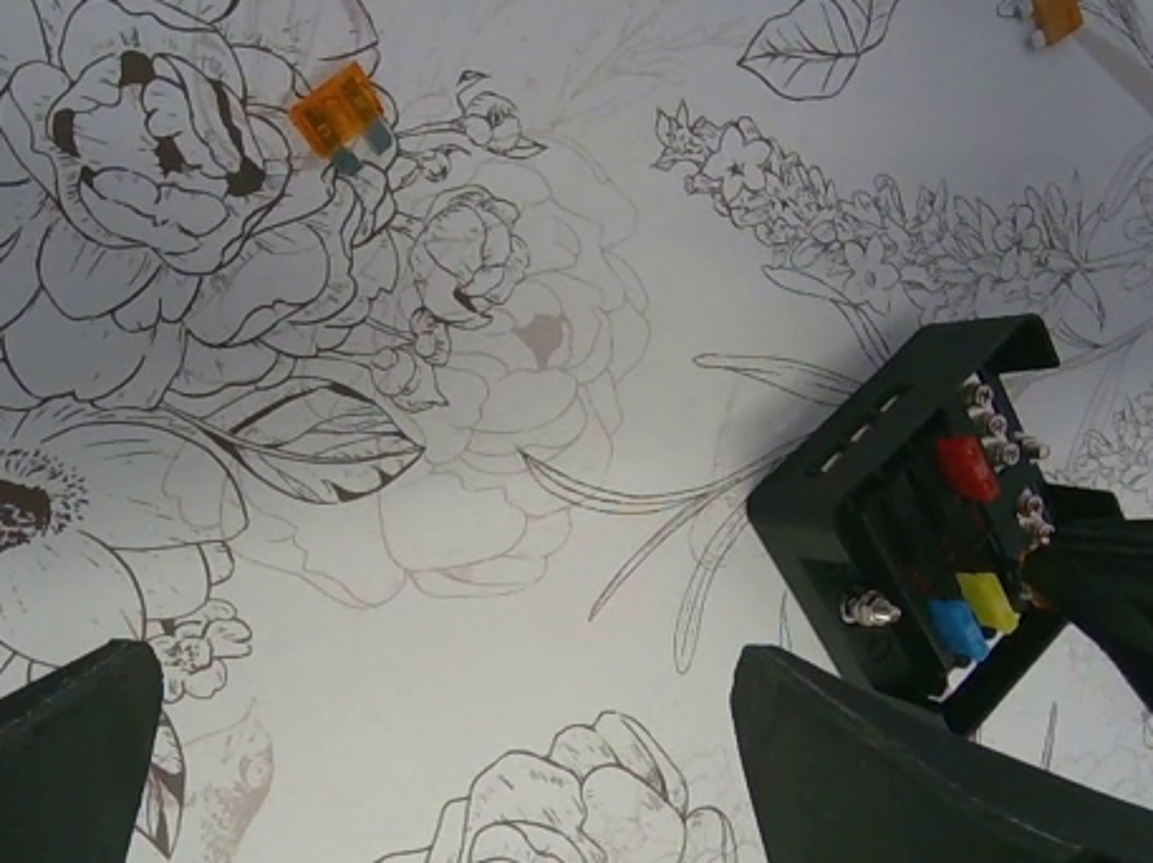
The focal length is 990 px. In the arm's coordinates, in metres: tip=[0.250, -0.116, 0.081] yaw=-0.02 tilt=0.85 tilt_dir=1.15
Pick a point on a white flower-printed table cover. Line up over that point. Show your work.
White flower-printed table cover: pixel (41, 362)
Where the gripper would land: (286, 588)
Error right in the image ≈ -0.049 m
Error up in the image ≈ 0.048 m
Image right, in the arm's axes = (cos(yaw), sin(yaw)) = (cos(-0.02), sin(-0.02)) = (1.000, -0.020)
Image up, in the arm's axes = (-sin(yaw), cos(yaw)) = (0.020, 1.000)
Move = error right × image right + error up × image up = -0.049 × (1.000, -0.020) + 0.048 × (0.020, 1.000) = (-0.048, 0.049) m
New position = tip + move = (0.250, -0.116) + (-0.048, 0.049) = (0.202, -0.067) m
Distance to move = √((-0.048)² + 0.049²) = 0.069 m
Lined up before moving (within 0.02 m)? 0.069 ≥ 0.02, so no
